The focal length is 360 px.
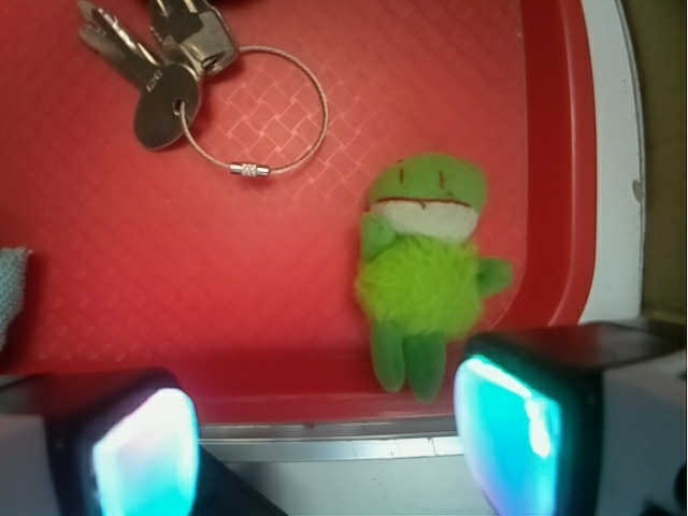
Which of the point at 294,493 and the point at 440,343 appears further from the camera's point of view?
the point at 294,493

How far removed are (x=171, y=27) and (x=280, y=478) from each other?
0.184 m

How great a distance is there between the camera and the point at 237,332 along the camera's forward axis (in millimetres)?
135

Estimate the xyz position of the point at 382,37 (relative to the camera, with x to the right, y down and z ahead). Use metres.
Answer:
(0.020, -0.083, 0.126)

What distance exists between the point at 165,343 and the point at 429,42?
0.495 feet

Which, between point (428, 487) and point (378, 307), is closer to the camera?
point (378, 307)

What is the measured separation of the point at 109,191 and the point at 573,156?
16.7cm

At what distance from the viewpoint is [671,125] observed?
0.422 ft

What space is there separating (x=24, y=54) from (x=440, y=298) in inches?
6.92

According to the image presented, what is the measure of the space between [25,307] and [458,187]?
0.540 feet

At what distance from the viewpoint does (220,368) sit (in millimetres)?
134

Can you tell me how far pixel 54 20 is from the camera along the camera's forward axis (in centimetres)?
11.9

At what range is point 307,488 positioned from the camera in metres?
0.157

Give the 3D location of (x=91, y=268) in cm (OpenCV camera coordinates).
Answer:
(-8.9, 0.2, 13.0)

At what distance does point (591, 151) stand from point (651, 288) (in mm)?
74

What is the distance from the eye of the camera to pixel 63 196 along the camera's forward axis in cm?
12.7

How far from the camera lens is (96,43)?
0.116 m

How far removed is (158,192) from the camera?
0.128 meters

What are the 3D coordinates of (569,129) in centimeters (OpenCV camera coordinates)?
(8.5, -4.7, 11.8)

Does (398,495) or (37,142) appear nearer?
(37,142)

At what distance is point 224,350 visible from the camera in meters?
0.135
